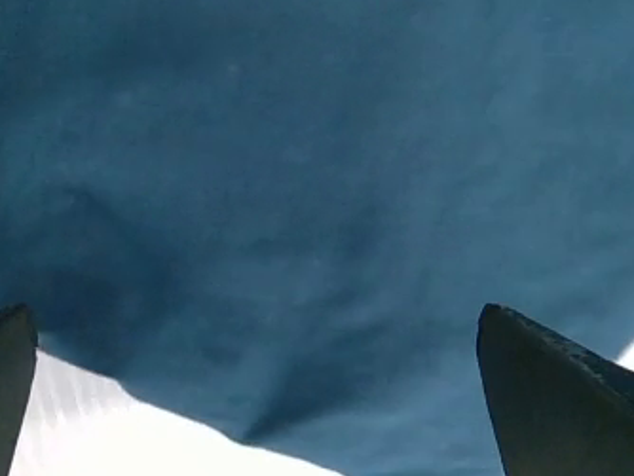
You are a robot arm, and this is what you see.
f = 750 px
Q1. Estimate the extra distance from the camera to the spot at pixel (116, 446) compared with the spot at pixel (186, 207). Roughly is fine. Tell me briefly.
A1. Depth difference is 40 millimetres.

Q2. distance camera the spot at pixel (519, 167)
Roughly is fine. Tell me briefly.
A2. The spot at pixel (519, 167) sits about 177 millimetres away.

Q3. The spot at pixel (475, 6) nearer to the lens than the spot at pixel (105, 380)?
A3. Yes.

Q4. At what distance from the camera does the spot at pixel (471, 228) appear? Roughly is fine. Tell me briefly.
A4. I'd estimate 182 millimetres.

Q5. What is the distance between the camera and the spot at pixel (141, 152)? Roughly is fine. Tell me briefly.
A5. 152 millimetres or so.

